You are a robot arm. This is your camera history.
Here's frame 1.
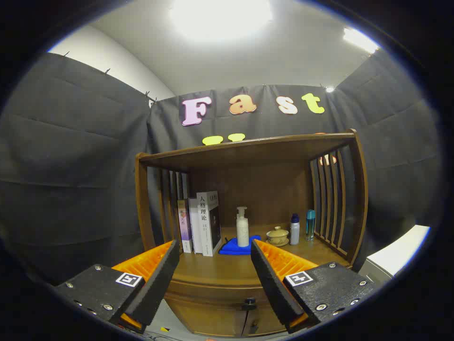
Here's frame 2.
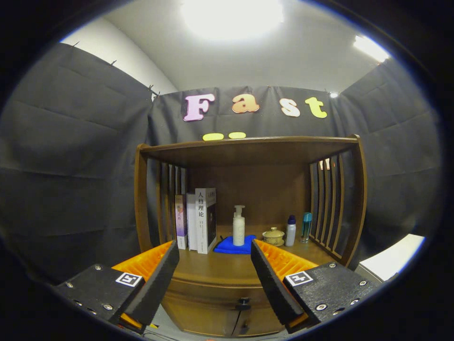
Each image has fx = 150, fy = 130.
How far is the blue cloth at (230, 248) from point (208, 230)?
~4.2 inches

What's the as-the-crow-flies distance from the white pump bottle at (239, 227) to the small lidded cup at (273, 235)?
~5.1 inches

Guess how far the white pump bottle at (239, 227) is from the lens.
~20.3 inches

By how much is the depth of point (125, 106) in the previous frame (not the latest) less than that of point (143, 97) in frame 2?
6.2 inches

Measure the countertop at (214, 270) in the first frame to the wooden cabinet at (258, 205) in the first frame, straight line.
~13.7 inches

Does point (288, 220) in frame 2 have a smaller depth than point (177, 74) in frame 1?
yes

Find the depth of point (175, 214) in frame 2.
~19.7 inches

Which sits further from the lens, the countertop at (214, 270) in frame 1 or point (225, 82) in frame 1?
point (225, 82) in frame 1

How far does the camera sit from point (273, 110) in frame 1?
~45.9 inches

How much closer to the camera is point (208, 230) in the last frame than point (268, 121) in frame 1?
25.7 inches

